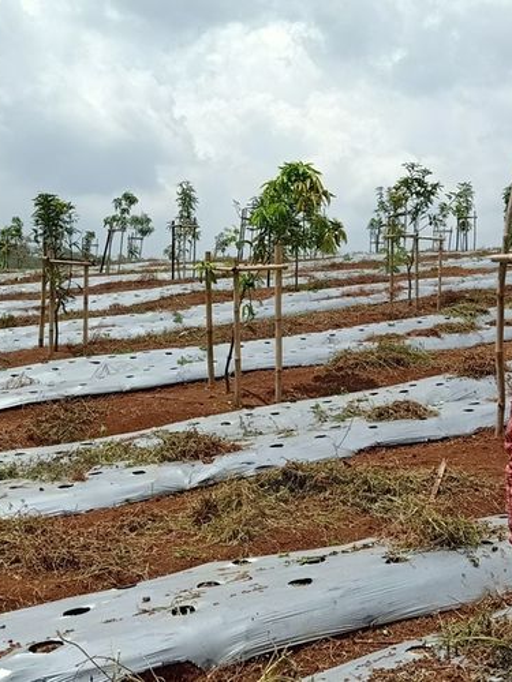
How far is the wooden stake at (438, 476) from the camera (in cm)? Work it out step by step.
Edge pixels: (444, 459), (433, 500)
Actual size ≈ 27.3 cm
Size in the image = √((444 - 433)² + (500 - 459)²) = 42 px
Focal length ≈ 730 px
Depth = focal length × actual size / size in the image = 730 × 27.3 / 42 = 474.5 cm
